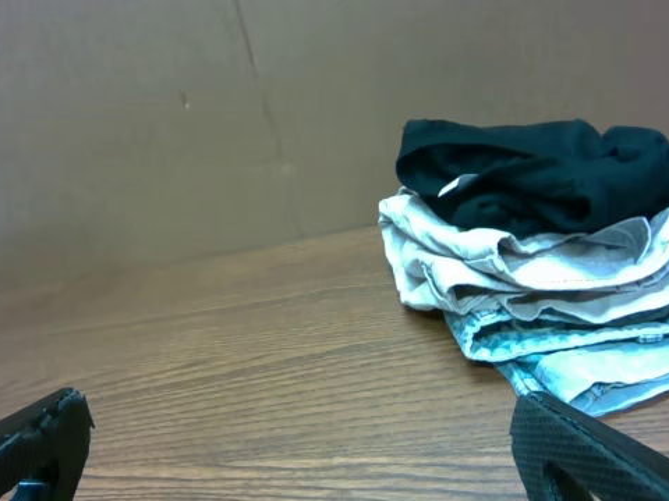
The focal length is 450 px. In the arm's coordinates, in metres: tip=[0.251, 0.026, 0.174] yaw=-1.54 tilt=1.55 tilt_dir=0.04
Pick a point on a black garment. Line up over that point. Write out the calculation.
Black garment: pixel (565, 180)
Where the gripper would land: below the picture
Error right in the picture ≈ 0.167 m
Error up in the picture ≈ 0.223 m
Picture right, in the arm's axes = (cos(yaw), sin(yaw)) = (cos(-1.54), sin(-1.54)) = (0.031, -1.000)
Picture up, in the arm's axes = (-sin(yaw), cos(yaw)) = (1.000, 0.031)
Move = error right · picture right + error up · picture up = 0.167 · (0.031, -1.000) + 0.223 · (1.000, 0.031) = (0.228, -0.160) m
Goal = tip + move = (0.251, 0.026) + (0.228, -0.160) = (0.479, -0.134) m
Distance to move = √(0.228² + (-0.160)²) = 0.279 m
Lined up before the move (within 0.02 m)? 0.279 ≥ 0.02, so no
